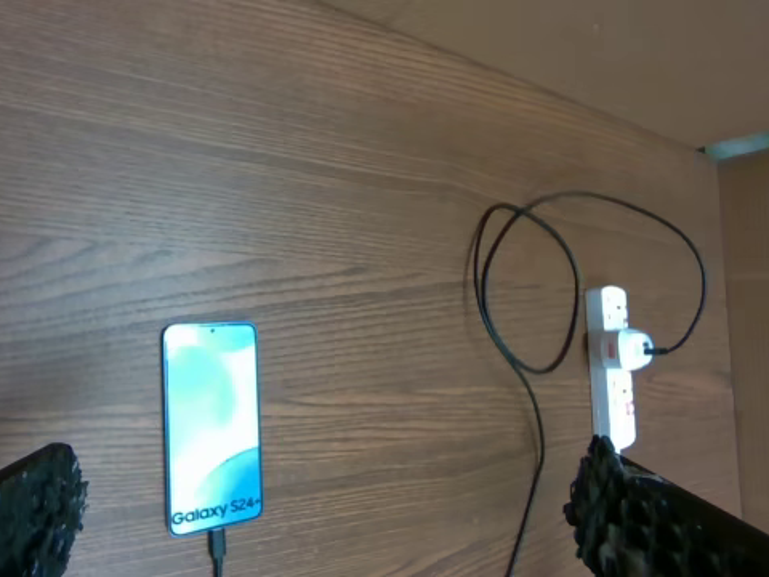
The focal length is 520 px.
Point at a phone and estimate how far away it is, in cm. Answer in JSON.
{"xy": [212, 383], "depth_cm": 41.0}
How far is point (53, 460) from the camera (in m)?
0.088
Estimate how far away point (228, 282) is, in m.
0.432
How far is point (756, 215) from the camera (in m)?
0.883
